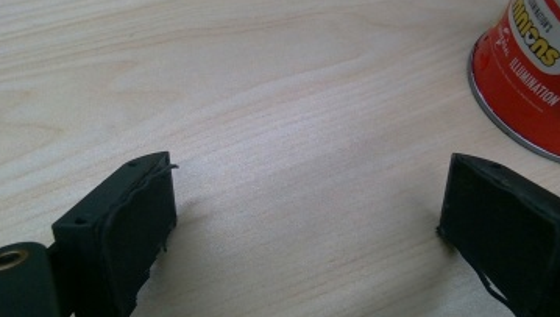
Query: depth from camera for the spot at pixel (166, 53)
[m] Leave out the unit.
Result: 0.136
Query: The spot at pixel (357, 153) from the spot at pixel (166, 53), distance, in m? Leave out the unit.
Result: 0.086
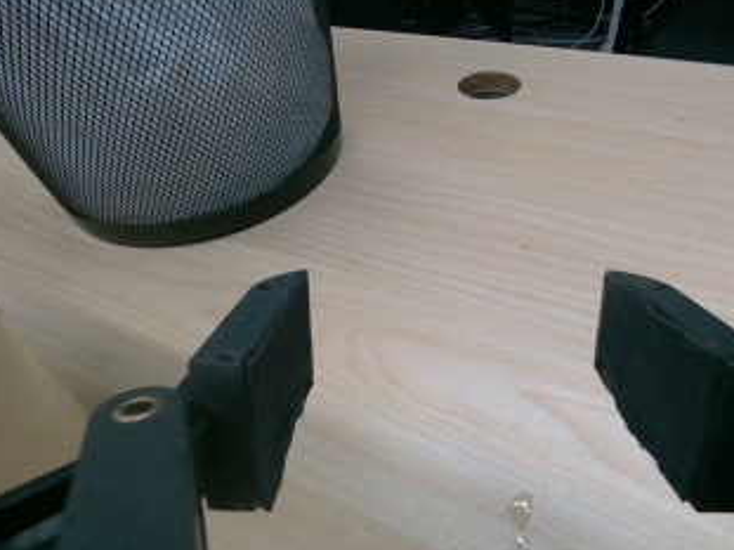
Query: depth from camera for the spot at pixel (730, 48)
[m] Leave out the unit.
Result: 0.822
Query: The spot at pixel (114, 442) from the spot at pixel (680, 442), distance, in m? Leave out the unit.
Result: 0.076
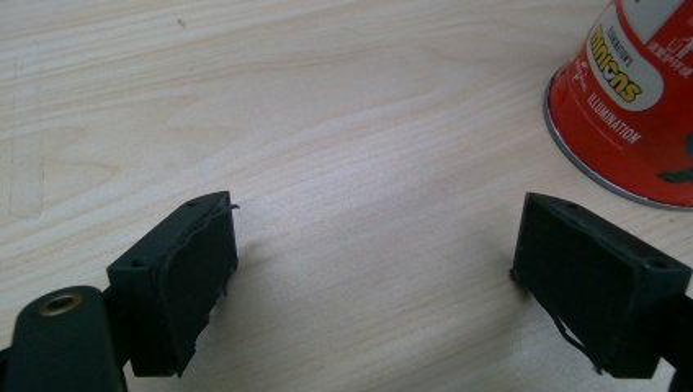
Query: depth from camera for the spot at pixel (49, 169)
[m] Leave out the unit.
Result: 0.119
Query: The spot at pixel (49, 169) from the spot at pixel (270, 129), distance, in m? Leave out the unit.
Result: 0.075
